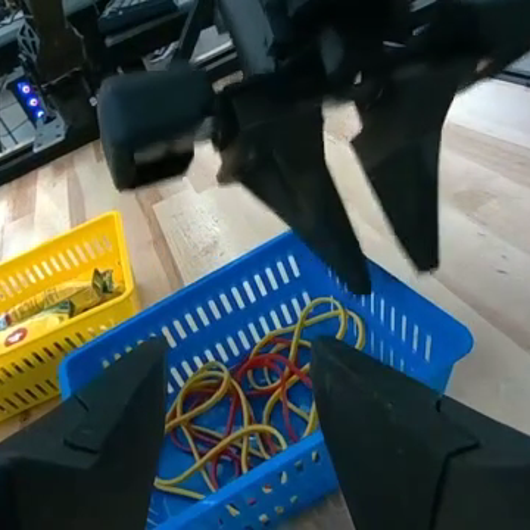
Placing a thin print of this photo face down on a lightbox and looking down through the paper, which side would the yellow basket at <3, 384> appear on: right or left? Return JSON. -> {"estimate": "right"}
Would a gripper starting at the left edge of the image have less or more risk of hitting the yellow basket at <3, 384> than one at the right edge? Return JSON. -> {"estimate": "more"}
